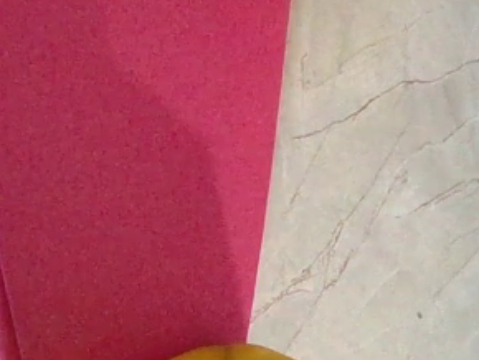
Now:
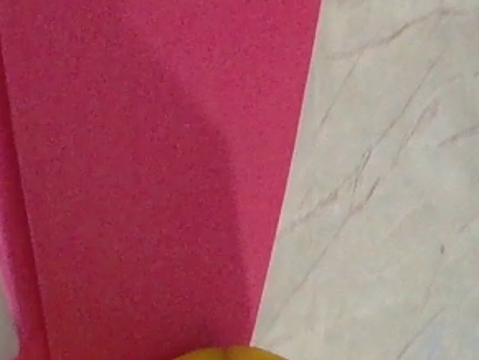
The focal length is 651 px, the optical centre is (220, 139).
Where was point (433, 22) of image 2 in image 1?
[398, 93]
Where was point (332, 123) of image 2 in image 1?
[302, 201]
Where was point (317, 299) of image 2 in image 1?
out of view
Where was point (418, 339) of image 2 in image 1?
out of view
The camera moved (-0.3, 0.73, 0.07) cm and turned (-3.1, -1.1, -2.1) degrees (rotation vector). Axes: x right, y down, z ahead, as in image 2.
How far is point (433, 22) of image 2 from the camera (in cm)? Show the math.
Same point in image 1: (398, 93)
Lens distortion: small
Corrected for the turn = (398, 93) rotated by (3.1, 1.1, 2.1) degrees = (415, 64)
Shift in y = 64 − 22 = 42 px
Pixels from centre = 64 − 139 = -75 px
Depth = (focal length × move down − pixels from centre × move ahead) / shift = (651 × 0.73 − (-75) × 0.07) / 42 = (475.23 − (-5.25)) / 42 = 480.48 / 42 = 11.4 cm
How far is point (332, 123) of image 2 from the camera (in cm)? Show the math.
Same point in image 1: (302, 201)
Lens distortion: small
Corrected for the turn = (302, 201) rotated by (3.1, 1.1, 2.1) degrees = (313, 169)
Shift in y = 169 − 123 = 46 px
Pixels from centre = 169 − 139 = 30 px
Depth = (focal length × move down − pixels from centre × move ahead) / shift = (651 × 0.73 − 30 × 0.07) / 46 = (475.23 − 2.1) / 46 = 473.13 / 46 = 10.3 cm
